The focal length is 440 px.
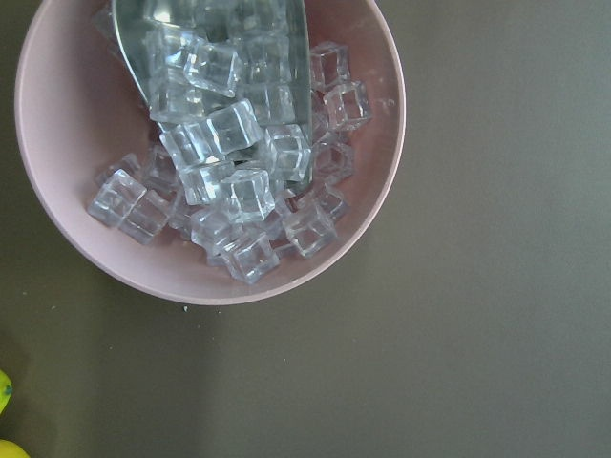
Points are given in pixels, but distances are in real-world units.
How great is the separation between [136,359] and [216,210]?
160 mm

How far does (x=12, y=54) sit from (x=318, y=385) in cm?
33.1

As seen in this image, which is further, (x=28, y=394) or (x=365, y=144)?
(x=28, y=394)

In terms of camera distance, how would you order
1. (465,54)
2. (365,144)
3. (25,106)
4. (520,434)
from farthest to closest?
(520,434), (465,54), (365,144), (25,106)

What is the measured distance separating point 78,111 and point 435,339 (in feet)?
0.95

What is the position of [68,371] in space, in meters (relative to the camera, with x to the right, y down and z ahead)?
(-0.180, 0.109, 0.333)

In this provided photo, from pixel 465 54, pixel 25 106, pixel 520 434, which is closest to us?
pixel 25 106

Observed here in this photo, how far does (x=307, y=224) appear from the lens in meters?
0.25

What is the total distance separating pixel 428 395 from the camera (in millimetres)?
337

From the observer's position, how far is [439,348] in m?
0.34

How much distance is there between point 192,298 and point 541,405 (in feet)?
0.92

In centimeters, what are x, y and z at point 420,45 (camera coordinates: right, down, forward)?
(8.2, -13.1, 31.7)

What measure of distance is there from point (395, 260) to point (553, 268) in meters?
0.12

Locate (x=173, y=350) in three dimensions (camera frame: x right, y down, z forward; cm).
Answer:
(-10.1, 9.3, 33.3)

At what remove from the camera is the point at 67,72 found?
248 mm

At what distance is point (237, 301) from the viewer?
0.769ft

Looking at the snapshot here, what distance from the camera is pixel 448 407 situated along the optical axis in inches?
13.31

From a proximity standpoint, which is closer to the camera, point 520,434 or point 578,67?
point 578,67

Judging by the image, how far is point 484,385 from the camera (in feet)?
1.11

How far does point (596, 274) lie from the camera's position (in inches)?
13.05

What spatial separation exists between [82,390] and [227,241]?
0.19 meters

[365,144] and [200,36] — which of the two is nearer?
[200,36]

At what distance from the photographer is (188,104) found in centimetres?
23.4
